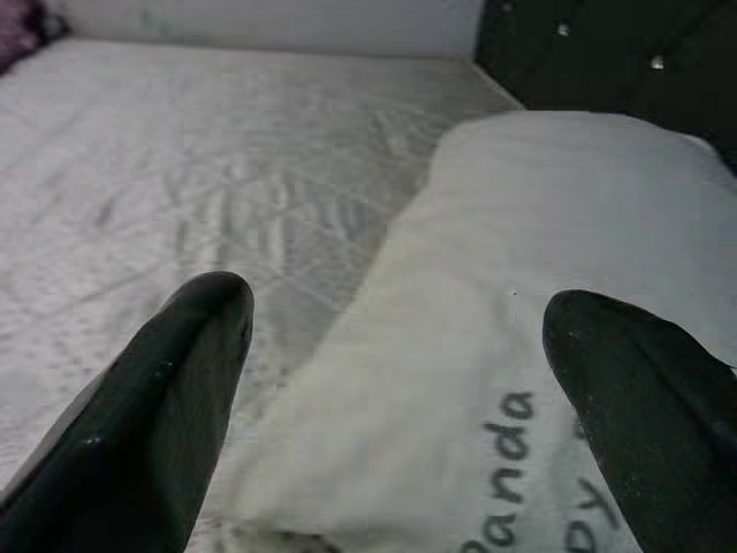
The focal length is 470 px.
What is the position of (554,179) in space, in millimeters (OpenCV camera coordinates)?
(142, -76, 366)

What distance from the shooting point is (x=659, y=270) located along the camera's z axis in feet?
0.896

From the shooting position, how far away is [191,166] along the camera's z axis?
659mm

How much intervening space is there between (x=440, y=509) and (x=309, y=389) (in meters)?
0.094

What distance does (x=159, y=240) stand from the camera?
1.705 ft

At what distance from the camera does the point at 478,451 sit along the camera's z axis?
22.0cm

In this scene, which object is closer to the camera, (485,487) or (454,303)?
(485,487)

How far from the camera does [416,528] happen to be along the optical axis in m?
0.221

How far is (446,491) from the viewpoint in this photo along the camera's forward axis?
0.715 feet

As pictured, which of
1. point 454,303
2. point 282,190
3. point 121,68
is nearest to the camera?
point 454,303

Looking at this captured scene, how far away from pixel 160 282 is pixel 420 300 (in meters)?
0.300

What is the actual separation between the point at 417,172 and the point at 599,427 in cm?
66.4

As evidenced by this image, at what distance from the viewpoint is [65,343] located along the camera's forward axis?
392 millimetres

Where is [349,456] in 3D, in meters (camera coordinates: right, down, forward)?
(-0.012, 0.091, 0.236)

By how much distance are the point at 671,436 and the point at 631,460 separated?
0.012 metres

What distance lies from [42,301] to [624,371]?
0.496 meters

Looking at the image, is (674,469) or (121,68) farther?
(121,68)

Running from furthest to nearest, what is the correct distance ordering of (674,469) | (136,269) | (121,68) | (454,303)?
(121,68)
(136,269)
(454,303)
(674,469)

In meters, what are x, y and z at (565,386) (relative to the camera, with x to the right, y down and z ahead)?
(0.040, 0.023, 0.097)

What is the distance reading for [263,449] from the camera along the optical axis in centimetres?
25.2

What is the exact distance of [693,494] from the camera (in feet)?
0.198

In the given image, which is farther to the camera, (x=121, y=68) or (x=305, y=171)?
(x=121, y=68)

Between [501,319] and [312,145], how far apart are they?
58.2 centimetres
